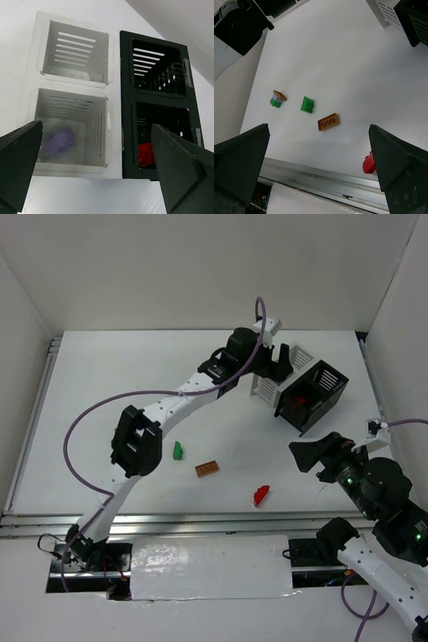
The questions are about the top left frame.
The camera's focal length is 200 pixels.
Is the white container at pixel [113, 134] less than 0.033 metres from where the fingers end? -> no
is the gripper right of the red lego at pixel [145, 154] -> no
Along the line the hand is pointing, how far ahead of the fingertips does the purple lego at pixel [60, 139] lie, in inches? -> 2.8 inches ahead.
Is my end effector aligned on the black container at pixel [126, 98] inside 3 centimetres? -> no
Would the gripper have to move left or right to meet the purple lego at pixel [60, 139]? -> Looks like left.
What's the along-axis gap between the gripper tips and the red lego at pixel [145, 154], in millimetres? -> 53 millimetres.
